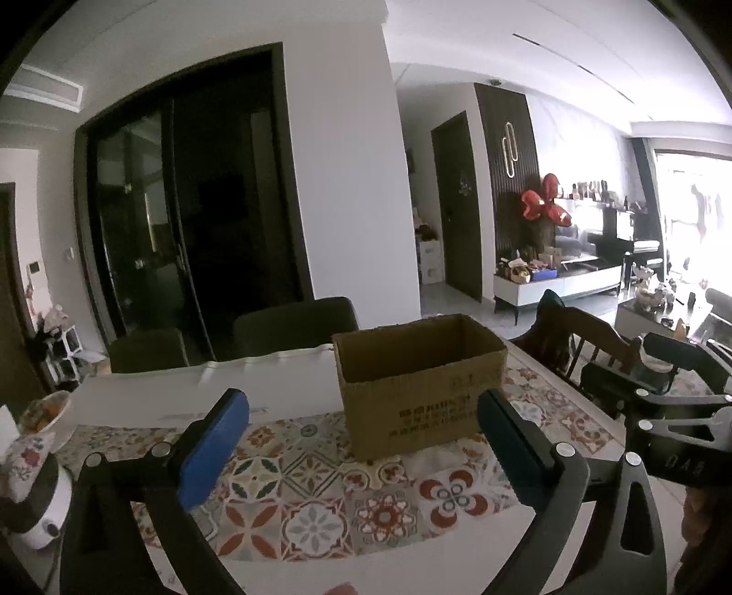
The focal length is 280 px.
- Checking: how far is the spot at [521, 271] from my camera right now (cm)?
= 212.3
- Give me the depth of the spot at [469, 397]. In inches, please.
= 13.9
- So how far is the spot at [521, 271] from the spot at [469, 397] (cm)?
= 219.3
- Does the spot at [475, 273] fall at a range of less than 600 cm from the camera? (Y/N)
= Y.
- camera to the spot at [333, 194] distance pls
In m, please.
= 1.343
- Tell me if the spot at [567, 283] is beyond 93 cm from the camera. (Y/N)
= Y.
